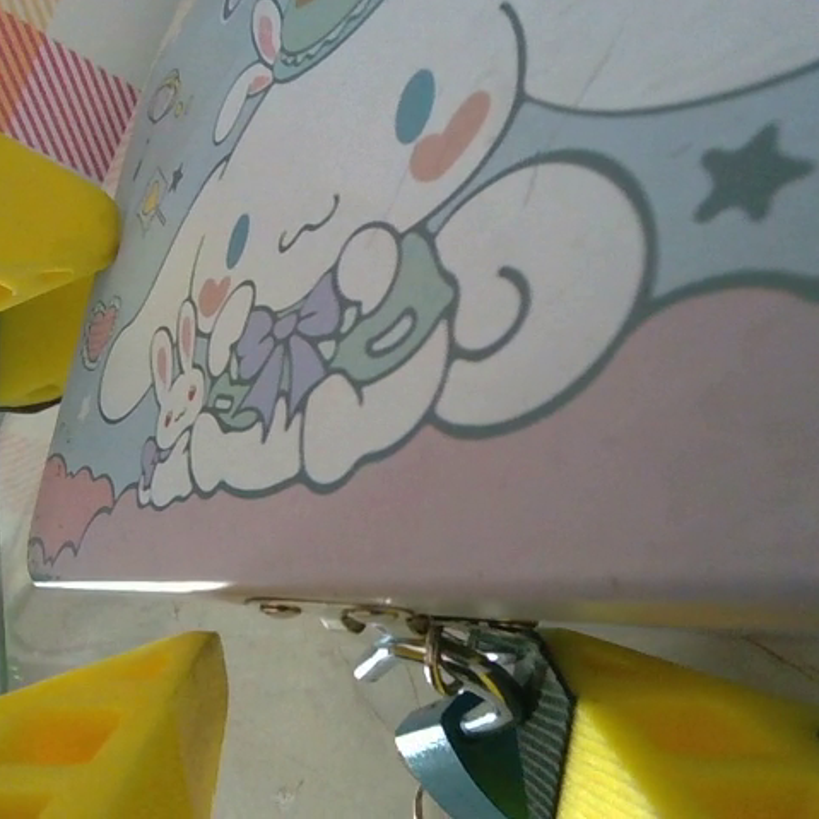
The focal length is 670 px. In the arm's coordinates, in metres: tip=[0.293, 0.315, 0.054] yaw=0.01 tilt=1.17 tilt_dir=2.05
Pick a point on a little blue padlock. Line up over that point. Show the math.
Little blue padlock: at (459, 751)
Where the gripper would land: (440, 673)
Gap right in the image ≈ 0.002 m
Gap up in the image ≈ -0.011 m
Image right, in the arm's axes = (cos(yaw), sin(yaw)) = (cos(0.01), sin(0.01)) = (1.000, 0.010)
Image up, in the arm's axes = (-sin(yaw), cos(yaw)) = (-0.010, 1.000)
Move = gap right × image right + gap up × image up = 0.002 × (1.000, 0.010) + (-0.011) × (-0.010, 1.000) = (0.002, -0.011) m
Goal = tip + move = (0.293, 0.315) + (0.002, -0.011) = (0.295, 0.304) m
Length of the move = √(0.002² + (-0.011)²) = 0.011 m
Lined up before moving (within 0.02 m)? 0.011 < 0.02, so yes
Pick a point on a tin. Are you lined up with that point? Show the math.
Tin: at (537, 341)
Where the gripper would land: (440, 673)
Gap right in the image ≈ 0.055 m
Gap up in the image ≈ 0.009 m
Image right, in the arm's axes = (cos(yaw), sin(yaw)) = (cos(0.01), sin(0.01)) = (1.000, 0.010)
Image up, in the arm's axes = (-sin(yaw), cos(yaw)) = (-0.010, 1.000)
Move = gap right × image right + gap up × image up = 0.055 × (1.000, 0.010) + 0.009 × (-0.010, 1.000) = (0.055, 0.010) m
Goal = tip + move = (0.293, 0.315) + (0.055, 0.010) = (0.348, 0.325) m
Length of the move = √(0.055² + 0.010²) = 0.056 m
Lined up (within 0.02 m)? 0.056 ≥ 0.02, so no
